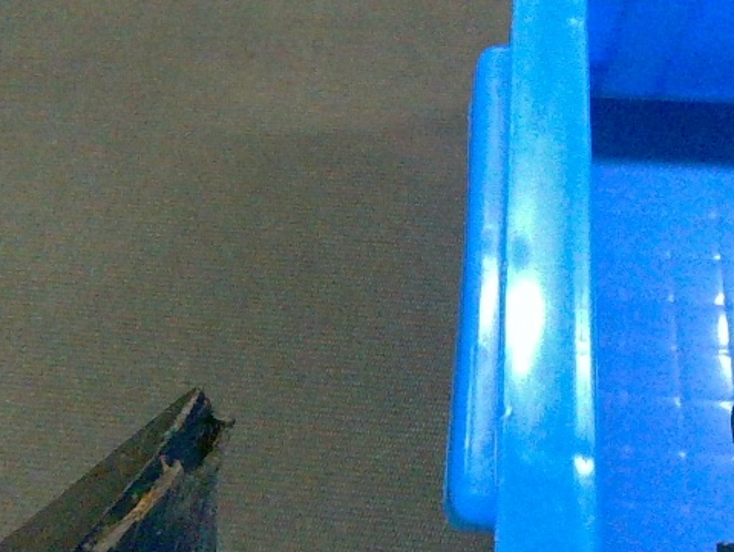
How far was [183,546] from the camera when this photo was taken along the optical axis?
8.7cm

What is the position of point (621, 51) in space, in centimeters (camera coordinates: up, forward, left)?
(10.2, 27.0, -11.5)

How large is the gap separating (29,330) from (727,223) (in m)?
0.330

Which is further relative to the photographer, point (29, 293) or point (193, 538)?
point (29, 293)

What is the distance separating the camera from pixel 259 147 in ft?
1.100

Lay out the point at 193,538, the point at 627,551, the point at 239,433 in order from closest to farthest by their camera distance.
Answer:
the point at 193,538 → the point at 627,551 → the point at 239,433

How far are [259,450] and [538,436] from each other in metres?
0.199

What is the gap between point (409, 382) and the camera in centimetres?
26.9

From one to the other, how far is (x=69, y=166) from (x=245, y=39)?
123 mm

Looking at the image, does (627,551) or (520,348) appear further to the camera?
(627,551)

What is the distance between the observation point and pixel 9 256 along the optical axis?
32.6cm

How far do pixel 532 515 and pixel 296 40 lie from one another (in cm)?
33.9

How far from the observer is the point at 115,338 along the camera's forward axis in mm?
298

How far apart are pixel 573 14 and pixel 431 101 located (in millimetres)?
220

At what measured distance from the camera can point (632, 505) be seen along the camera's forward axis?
23.1cm

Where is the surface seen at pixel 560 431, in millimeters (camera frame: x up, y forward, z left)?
(-23, 90, -29)

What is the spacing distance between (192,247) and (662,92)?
9.63 inches

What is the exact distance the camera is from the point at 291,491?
0.845 feet

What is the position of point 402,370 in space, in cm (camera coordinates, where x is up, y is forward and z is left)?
(-4.1, 27.1, -1.6)

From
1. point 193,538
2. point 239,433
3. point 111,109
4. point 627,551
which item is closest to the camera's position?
point 193,538

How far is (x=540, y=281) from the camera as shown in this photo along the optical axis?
0.099 meters

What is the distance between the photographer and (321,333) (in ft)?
0.923
